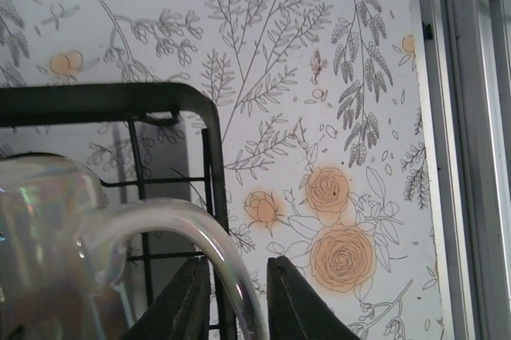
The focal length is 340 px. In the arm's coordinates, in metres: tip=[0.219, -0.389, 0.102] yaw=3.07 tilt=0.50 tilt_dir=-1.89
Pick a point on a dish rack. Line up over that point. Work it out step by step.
Dish rack: pixel (10, 107)
Going straight down, the gripper lands at: (235, 267)
Offset right in the picture ≈ -0.083 m
Offset up in the picture ≈ 0.055 m
Picture right, in the arm's axes = (cos(yaw), sin(yaw)) = (cos(3.07), sin(3.07)) = (-0.997, 0.072)
Picture up, in the arm's axes = (-sin(yaw), cos(yaw)) = (-0.072, -0.997)
Move = offset right × picture right + offset up × picture up = -0.083 × (-0.997, 0.072) + 0.055 × (-0.072, -0.997) = (0.079, -0.061) m
Target = tip + move = (0.219, -0.389) + (0.079, -0.061) = (0.298, -0.450) m
Distance to move = √(0.079² + (-0.061)²) = 0.100 m
Lined up before the move (within 0.02 m)? 0.100 ≥ 0.02, so no
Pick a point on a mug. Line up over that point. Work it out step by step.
Mug: pixel (15, 239)
Going straight down, the gripper lands at: (235, 267)
Offset right in the picture ≈ -0.055 m
Offset up in the picture ≈ 0.013 m
Picture right, in the arm's axes = (cos(yaw), sin(yaw)) = (cos(3.07), sin(3.07)) = (-0.997, 0.072)
Picture up, in the arm's axes = (-sin(yaw), cos(yaw)) = (-0.072, -0.997)
Move = offset right × picture right + offset up × picture up = -0.055 × (-0.997, 0.072) + 0.013 × (-0.072, -0.997) = (0.054, -0.017) m
Target = tip + move = (0.219, -0.389) + (0.054, -0.017) = (0.273, -0.406) m
Distance to move = √(0.054² + (-0.017)²) = 0.057 m
Lined up before the move (within 0.02 m)? 0.057 ≥ 0.02, so no
